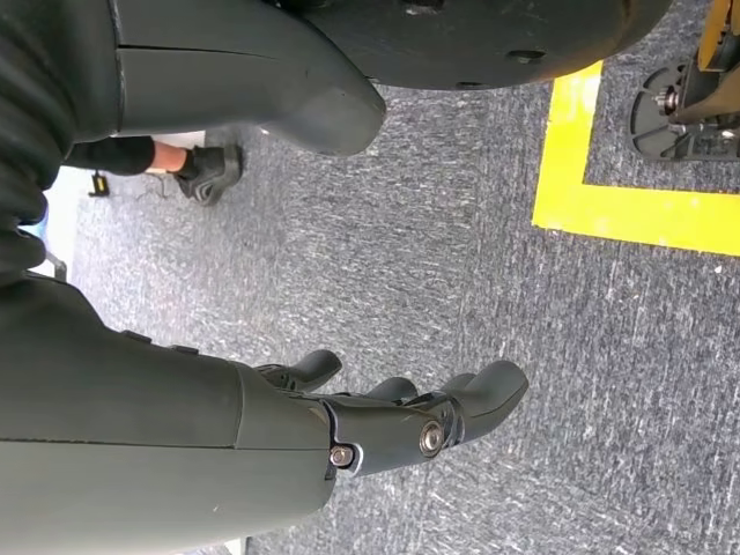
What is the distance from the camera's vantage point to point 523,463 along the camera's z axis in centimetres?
48.5

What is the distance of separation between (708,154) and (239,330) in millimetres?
692

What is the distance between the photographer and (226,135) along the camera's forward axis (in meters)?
0.867

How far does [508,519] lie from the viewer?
49.7 centimetres

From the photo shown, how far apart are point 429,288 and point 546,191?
0.541ft

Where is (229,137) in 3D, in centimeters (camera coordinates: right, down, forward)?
(-23.2, -23.2, 86.4)

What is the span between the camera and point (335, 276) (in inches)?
26.67

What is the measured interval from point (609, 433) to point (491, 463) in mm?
129

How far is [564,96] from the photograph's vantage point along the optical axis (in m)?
0.452

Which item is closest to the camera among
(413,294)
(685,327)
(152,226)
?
(685,327)

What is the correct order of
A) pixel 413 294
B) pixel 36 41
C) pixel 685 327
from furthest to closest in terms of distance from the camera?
pixel 413 294
pixel 685 327
pixel 36 41

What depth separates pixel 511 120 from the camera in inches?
19.30

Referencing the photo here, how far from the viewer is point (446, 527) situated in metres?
0.552

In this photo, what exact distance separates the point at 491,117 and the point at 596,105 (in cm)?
10.4

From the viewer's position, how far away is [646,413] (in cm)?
40.2

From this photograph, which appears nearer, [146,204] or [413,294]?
[413,294]

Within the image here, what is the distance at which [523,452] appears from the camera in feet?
1.592

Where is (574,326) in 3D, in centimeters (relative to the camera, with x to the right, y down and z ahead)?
(17.9, 4.3, 44.6)

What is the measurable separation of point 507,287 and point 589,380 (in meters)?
0.113

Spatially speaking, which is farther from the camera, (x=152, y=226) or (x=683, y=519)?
(x=152, y=226)

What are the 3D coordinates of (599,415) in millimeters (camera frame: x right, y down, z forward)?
(195, 117, 430)

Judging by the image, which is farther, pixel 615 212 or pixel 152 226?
pixel 152 226

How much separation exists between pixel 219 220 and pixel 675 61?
71.8 centimetres
